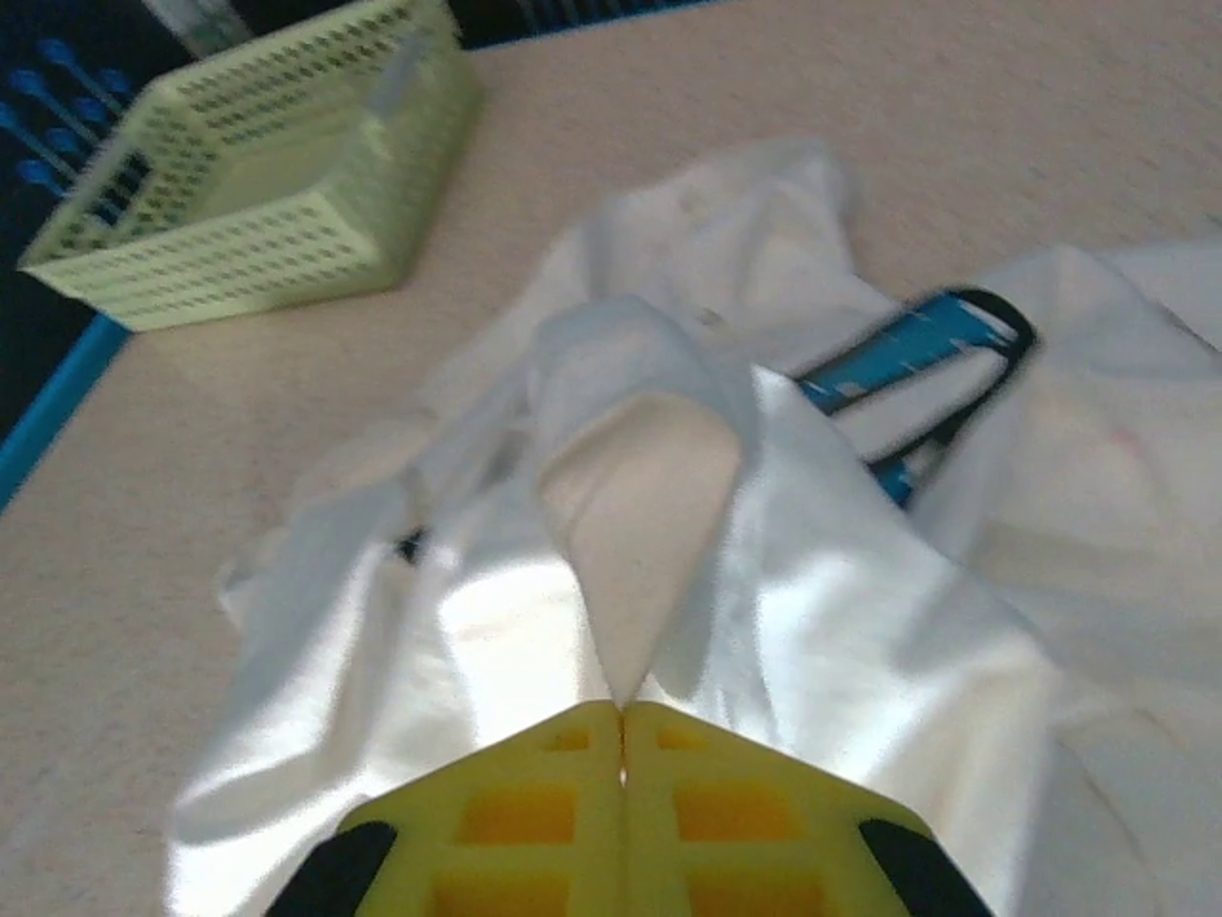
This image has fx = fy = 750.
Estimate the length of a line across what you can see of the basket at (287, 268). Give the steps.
Actual size ≈ 33.1 cm
Opposite edges: (21, 268), (477, 108)
Size in pixels = √((477 - 21)² + (268 - 108)²) = 483 px
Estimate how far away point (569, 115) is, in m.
0.492
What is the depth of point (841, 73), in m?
0.407
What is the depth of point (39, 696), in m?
0.405
